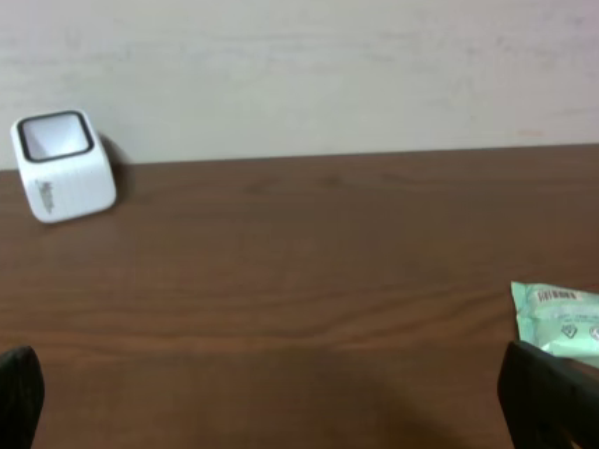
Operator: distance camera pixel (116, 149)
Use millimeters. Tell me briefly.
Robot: 592 millimeters, roughly.
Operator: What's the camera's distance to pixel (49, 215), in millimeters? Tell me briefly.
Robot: Estimated at 456 millimeters.
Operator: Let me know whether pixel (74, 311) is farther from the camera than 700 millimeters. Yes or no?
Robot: no
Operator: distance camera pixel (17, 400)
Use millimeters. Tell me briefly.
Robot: Looks like 79 millimeters.
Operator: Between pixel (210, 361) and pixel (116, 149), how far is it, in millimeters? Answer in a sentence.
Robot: They're about 388 millimeters apart.
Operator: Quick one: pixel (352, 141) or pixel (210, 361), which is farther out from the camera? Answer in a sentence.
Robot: Pixel (352, 141) lies farther out.
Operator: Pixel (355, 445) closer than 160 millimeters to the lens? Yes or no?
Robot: no
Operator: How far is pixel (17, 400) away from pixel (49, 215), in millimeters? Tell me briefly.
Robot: Looks like 434 millimeters.
